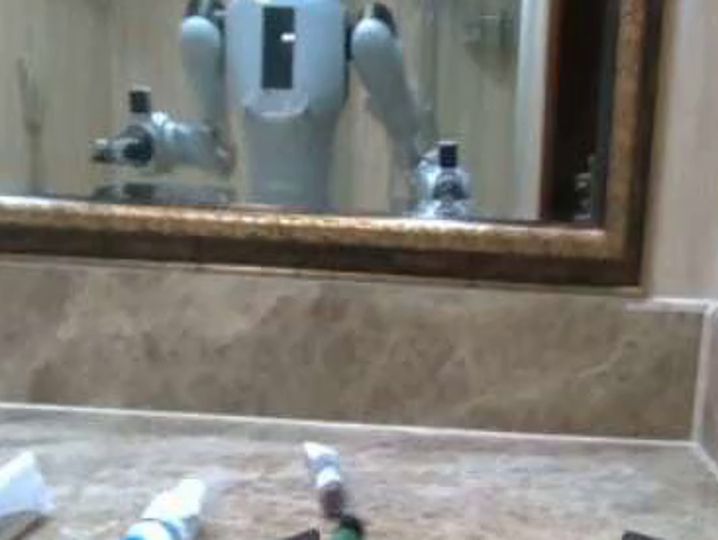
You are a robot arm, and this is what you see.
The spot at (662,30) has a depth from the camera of 62.1 centimeters.
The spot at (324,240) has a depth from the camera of 70.2 centimeters.
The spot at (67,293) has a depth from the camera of 75.1 centimeters.
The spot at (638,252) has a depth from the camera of 65.5 centimeters.
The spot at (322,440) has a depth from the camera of 68.3 centimeters.
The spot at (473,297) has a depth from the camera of 69.2 centimeters.
